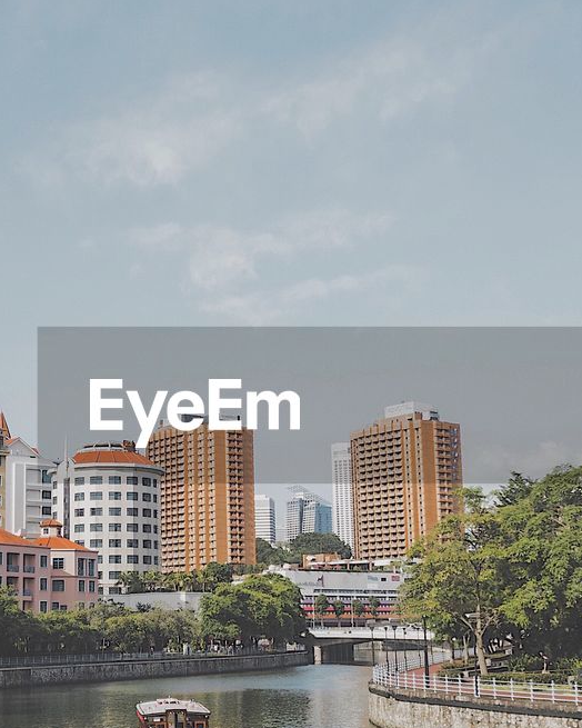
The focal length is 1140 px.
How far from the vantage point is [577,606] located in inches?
2698

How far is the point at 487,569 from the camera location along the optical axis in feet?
262

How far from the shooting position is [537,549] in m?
71.5

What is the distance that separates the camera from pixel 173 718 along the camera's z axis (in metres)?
58.3

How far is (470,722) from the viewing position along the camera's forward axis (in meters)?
60.0

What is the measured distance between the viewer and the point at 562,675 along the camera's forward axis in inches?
2923

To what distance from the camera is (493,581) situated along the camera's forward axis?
79.8m

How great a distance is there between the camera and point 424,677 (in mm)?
75522
